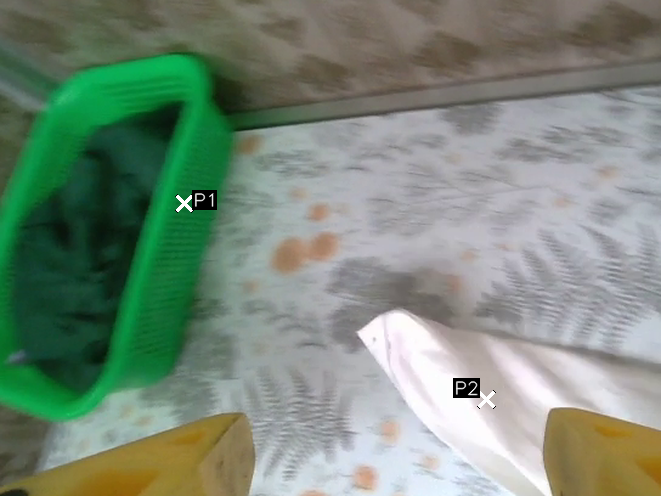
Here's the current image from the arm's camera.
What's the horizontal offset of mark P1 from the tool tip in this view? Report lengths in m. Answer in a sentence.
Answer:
My estimate is 0.20m to the left.
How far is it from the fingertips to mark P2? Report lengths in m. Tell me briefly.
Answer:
roughly 0.26m
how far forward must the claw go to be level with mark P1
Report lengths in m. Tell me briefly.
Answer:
Close to 0.38m.
